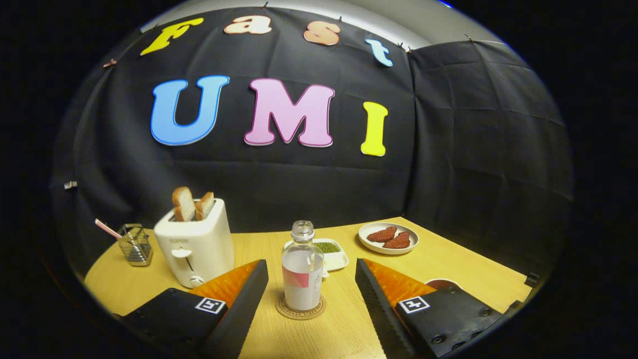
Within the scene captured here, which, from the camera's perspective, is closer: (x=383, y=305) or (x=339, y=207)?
(x=383, y=305)

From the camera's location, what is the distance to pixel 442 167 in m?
0.916

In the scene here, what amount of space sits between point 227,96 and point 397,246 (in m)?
0.815

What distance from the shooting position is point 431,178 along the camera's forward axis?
978 mm

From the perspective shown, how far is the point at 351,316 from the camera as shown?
8.97 inches

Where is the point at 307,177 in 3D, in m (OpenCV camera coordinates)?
(-0.046, -0.012, 0.724)

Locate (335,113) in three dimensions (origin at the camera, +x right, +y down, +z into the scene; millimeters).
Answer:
(74, -336, 752)

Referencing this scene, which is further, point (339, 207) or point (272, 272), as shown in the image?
point (339, 207)

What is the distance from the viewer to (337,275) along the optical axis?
36.1 cm

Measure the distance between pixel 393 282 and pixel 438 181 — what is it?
3.573ft

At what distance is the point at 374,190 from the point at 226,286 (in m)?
0.896

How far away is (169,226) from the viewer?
0.219 metres

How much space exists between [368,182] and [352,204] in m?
0.150

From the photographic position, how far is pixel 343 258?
42.1 centimetres

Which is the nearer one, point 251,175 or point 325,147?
point 251,175

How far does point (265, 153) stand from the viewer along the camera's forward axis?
0.636m

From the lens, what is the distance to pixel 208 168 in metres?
0.548
